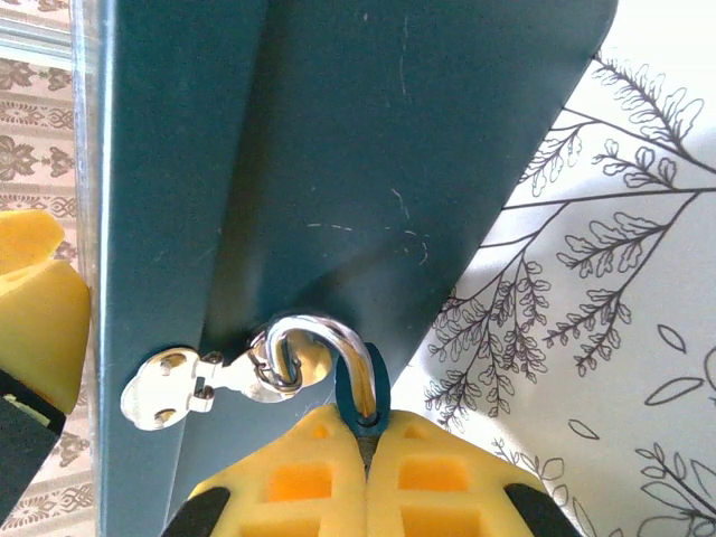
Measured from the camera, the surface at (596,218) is 3.0 inches away.
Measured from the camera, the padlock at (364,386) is 3.2 inches away.
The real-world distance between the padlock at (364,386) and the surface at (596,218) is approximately 2.0 inches.
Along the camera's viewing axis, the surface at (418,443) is 3.0 inches out.
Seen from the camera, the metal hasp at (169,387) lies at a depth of 3.0 inches.
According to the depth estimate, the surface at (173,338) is 2.8 inches from the camera.
